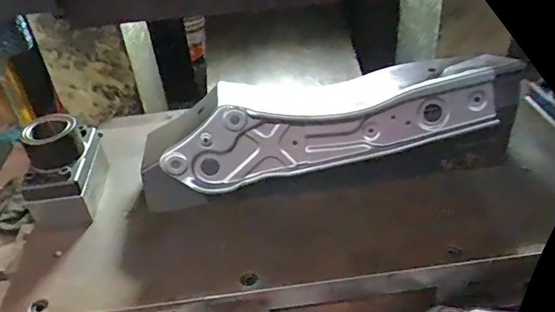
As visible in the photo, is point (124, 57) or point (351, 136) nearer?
point (351, 136)

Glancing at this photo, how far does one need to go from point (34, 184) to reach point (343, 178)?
0.419 metres

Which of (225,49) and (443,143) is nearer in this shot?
(443,143)

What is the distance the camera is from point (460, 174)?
2.297 feet

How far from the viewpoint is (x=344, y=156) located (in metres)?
0.645

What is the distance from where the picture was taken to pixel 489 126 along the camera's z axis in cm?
65.2

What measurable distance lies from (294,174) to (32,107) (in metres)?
0.918

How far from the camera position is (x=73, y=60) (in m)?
1.009

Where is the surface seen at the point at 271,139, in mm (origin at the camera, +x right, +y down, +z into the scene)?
(-8, -22, 642)

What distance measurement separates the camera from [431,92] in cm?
62.6

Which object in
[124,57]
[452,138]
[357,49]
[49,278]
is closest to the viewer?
[49,278]

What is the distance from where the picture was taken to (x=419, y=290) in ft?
1.954

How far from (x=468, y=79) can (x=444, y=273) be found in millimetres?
250

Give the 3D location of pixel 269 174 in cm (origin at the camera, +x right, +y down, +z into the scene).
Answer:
(-1.1, 2.5, 65.4)

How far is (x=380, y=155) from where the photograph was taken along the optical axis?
2.118 ft

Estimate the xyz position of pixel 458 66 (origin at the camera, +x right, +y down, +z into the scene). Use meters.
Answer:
(0.252, -0.124, 0.666)

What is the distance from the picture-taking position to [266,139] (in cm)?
64.1

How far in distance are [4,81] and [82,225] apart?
0.772 metres

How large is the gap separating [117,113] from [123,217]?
0.473 meters

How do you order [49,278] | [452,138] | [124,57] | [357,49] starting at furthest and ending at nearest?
[357,49], [124,57], [452,138], [49,278]

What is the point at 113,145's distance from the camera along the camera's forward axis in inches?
33.49

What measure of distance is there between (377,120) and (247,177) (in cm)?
19.1

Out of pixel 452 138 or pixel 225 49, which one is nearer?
pixel 452 138
